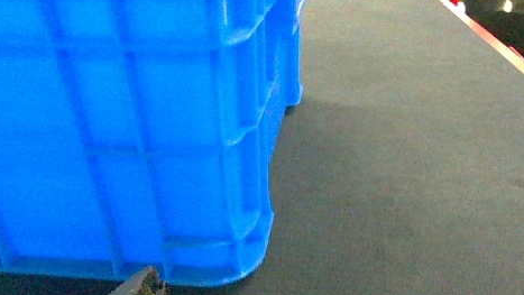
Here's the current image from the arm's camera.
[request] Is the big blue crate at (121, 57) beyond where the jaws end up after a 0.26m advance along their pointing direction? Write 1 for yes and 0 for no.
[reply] 0
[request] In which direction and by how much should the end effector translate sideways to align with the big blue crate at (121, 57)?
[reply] 8.8cm left
